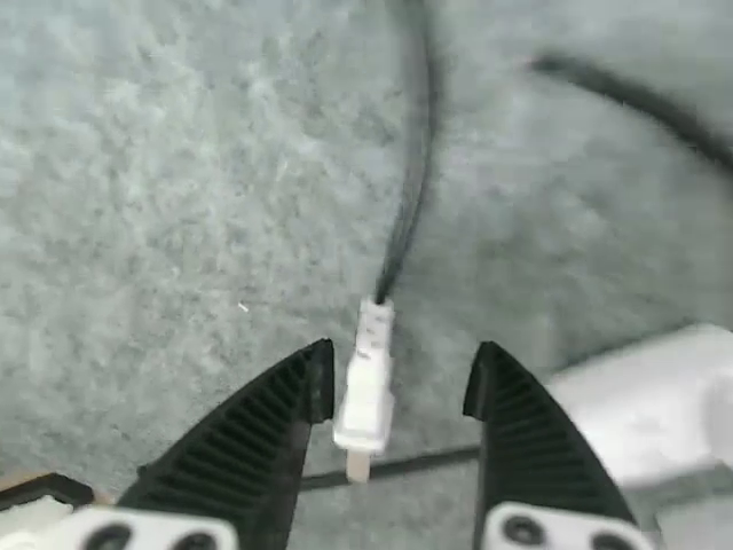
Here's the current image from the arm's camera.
Find which of pixel (674, 173) and pixel (204, 347) lies farther from the camera. pixel (204, 347)
Please tell me the depth of pixel (61, 275) as seen from the camera. In millimeters, please. Number only. 140
What's the camera depth reading for the small white plug near (364, 394)? In millimeters, please. Number only. 115
What's the depth of pixel (333, 245) in this frame? In millimeters, please. Number only. 131
